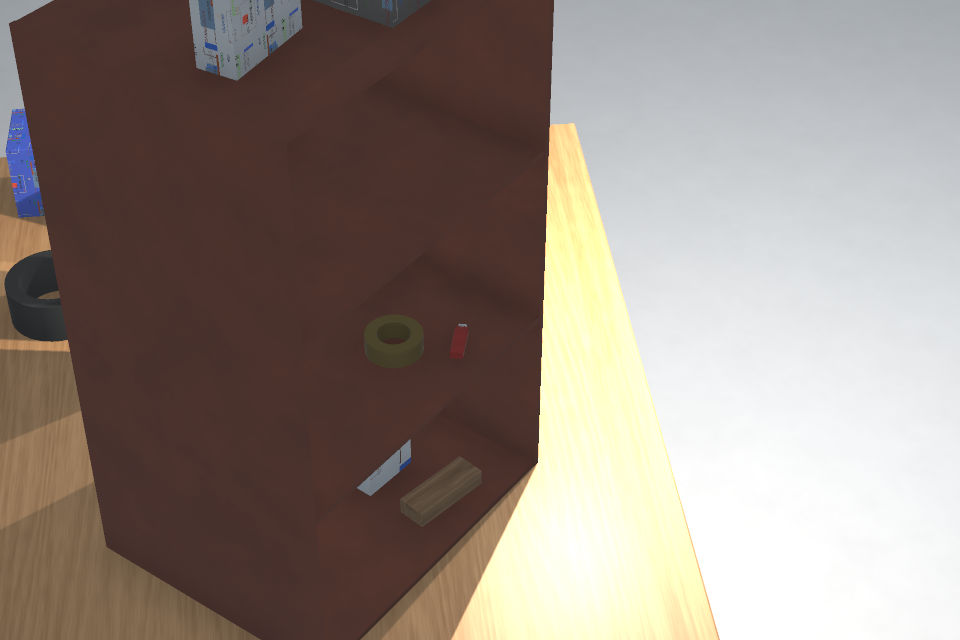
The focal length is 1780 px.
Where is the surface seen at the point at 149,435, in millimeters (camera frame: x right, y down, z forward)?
(-291, 102, 1564)

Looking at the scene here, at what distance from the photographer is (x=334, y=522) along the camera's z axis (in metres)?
1.75

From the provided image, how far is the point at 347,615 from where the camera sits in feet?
5.43

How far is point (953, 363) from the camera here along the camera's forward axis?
2923mm

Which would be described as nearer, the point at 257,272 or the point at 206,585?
the point at 257,272

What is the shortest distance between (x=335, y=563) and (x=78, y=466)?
0.999 ft

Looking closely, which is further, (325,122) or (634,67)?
(634,67)

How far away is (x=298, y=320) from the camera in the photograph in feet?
4.41

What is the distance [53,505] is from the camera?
5.812 ft

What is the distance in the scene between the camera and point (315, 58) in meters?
1.32

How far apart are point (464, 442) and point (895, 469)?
3.649 ft

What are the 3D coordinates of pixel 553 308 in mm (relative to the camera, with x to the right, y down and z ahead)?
(83, -13, 2016)

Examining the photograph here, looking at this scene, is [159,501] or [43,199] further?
[159,501]

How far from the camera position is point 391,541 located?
1727 millimetres

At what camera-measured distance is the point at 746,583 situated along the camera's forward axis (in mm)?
2548

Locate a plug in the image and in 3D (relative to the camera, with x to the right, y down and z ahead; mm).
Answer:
(459, 341), at (-19, 20, 1652)

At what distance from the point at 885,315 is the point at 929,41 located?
3.088 feet

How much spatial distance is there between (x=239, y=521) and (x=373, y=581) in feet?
0.62
